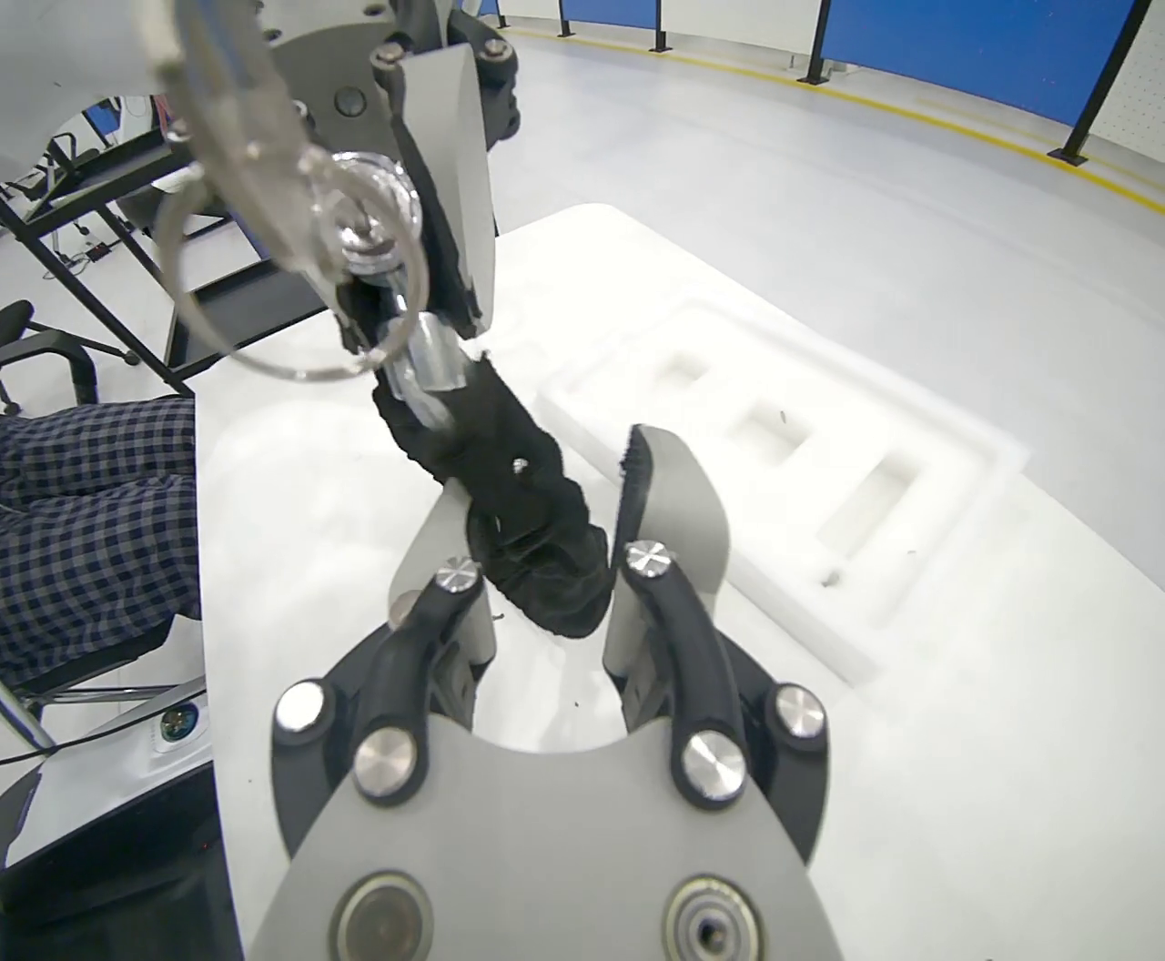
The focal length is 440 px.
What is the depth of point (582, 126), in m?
2.600
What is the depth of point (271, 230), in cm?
6.2
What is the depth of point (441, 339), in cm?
8.9
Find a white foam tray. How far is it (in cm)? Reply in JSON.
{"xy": [856, 485], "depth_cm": 29.0}
